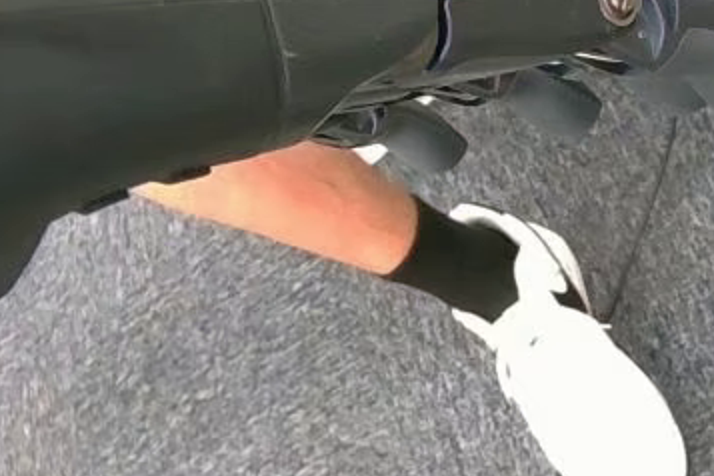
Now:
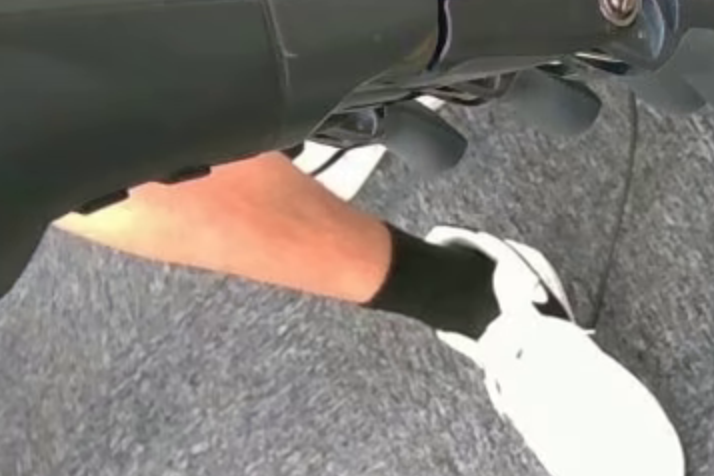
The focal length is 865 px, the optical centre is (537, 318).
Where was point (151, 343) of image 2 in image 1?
[165, 284]
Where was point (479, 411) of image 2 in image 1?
[485, 390]
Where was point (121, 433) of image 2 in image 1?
[128, 370]
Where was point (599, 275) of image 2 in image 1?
[619, 268]
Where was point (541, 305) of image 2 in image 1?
[559, 294]
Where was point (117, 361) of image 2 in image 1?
[130, 298]
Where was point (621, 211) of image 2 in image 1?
[649, 205]
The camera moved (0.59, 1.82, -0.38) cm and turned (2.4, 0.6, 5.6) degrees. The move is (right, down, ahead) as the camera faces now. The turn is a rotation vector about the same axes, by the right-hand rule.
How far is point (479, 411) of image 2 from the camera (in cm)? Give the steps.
In image 1: (485, 390)
Lens distortion: small
With the camera's turn undone = (485, 390) rotated by (-2.4, -0.6, -5.6) degrees = (485, 432)
Disparity in y = 432 - 411 = 21 px
Pixels from centre = 432 - 318 = 114 px
Depth = (focal length × move down - pixels from centre × move ahead) / disparity = (865 × 1.82 - 114 × (-0.38)) / 21 = (1574.3 - (-43.32)) / 21 = 1617.62 / 21 = 77.0 cm
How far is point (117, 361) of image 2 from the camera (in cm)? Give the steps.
In image 1: (130, 298)
Lens distortion: small
With the camera's turn undone = (130, 298) rotated by (-2.4, -0.6, -5.6) degrees = (120, 375)
Disparity in y = 375 - 361 = 14 px
Pixels from centre = 375 - 318 = 57 px
Depth = (focal length × move down - pixels from centre × move ahead) / disparity = (865 × 1.82 - 57 × (-0.38)) / 14 = (1574.3 - (-21.66)) / 14 = 1595.96 / 14 = 114.0 cm
